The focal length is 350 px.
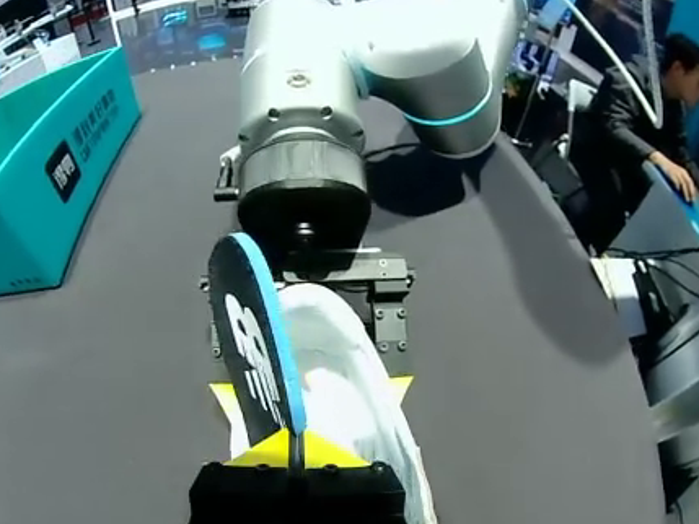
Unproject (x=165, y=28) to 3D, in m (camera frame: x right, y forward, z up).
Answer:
(-2.461, 3.600, 3.505)

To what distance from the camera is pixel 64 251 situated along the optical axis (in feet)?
0.89

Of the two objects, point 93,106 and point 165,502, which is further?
point 93,106

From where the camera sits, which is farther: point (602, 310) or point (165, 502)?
point (602, 310)

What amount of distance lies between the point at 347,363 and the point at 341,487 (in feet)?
0.30

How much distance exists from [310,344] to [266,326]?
52 mm

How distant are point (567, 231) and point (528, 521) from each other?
0.34m

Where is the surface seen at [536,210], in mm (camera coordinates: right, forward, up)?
(246, 402, 73)

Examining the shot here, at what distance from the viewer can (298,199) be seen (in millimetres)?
156

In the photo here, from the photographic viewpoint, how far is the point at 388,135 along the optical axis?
0.46m

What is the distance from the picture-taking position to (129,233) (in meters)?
0.31

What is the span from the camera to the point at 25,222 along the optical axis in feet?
0.68

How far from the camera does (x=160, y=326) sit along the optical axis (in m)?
0.25

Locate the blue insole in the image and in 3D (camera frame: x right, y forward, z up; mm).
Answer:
[256,332], at (-34, 123, -26)

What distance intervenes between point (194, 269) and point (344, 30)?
25.0cm

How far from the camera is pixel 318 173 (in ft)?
0.50

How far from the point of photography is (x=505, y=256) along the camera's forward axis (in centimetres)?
34.2

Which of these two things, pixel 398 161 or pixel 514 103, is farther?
pixel 514 103
